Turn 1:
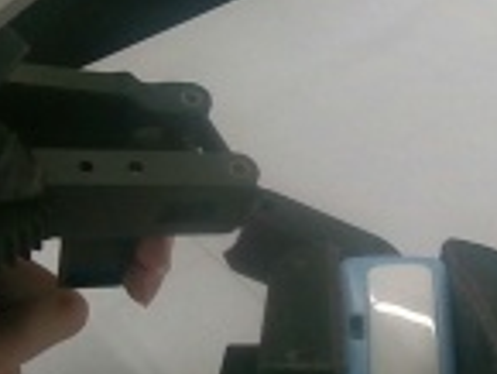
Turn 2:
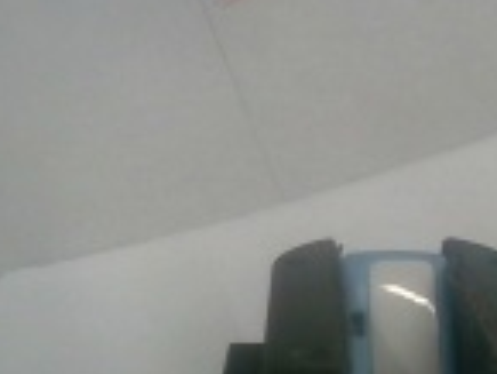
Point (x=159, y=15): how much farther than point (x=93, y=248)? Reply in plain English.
Seen from the camera, point (x=159, y=15) lies further off than point (x=93, y=248) by about 34mm.
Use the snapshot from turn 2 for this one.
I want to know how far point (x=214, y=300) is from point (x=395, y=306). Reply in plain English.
distance from point (x=214, y=300) to point (x=395, y=306) is roughly 60mm
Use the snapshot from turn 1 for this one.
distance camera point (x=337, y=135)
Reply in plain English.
In camera coordinates, point (x=337, y=135) has a depth of 369mm.
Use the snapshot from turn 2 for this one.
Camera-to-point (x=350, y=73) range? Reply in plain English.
The estimated depth of point (x=350, y=73) from the camera is 175mm.
